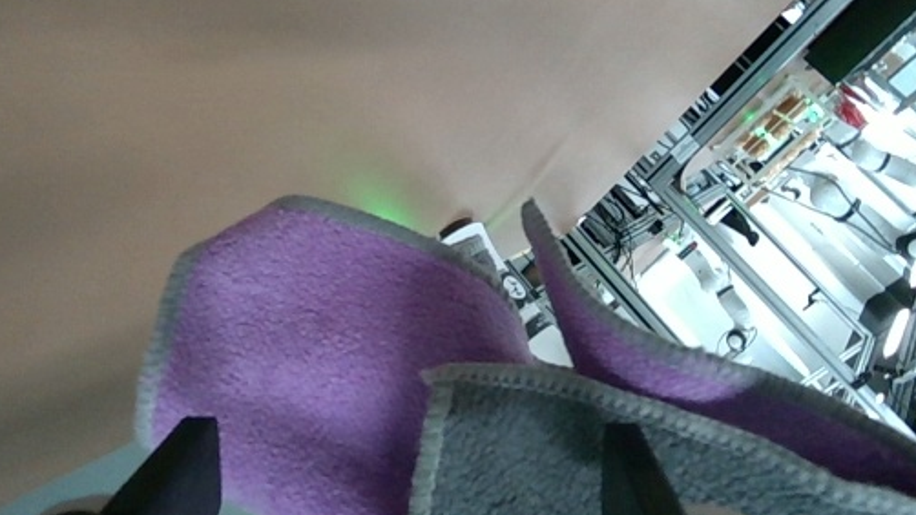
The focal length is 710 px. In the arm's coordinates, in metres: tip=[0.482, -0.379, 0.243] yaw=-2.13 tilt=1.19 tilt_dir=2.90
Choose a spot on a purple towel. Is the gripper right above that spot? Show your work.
Purple towel: pixel (307, 318)
Spot straight below the gripper: (412, 467)
Error right in the picture ≈ 0.001 m
Error up in the picture ≈ -0.008 m (measured parallel to the ground, though from here the point appears above the landing spot)
Picture right, in the arm's axes = (cos(yaw), sin(yaw)) = (cos(-2.13), sin(-2.13)) = (-0.531, -0.848)
Picture up, in the arm's axes = (-sin(yaw), cos(yaw)) = (0.848, -0.531)
Move = error right * picture right + error up * picture up = 0.001 * (-0.531, -0.848) + (-0.008) * (0.848, -0.531) = (-0.007, 0.003) m
New position = tip + move = (0.482, -0.379) + (-0.007, 0.003) = (0.475, -0.376) m
Length of the move = sqrt((-0.007)^2 + 0.003^2) = 0.008 m
Lined up (within 0.02 m)? 0.008 < 0.02, so yes
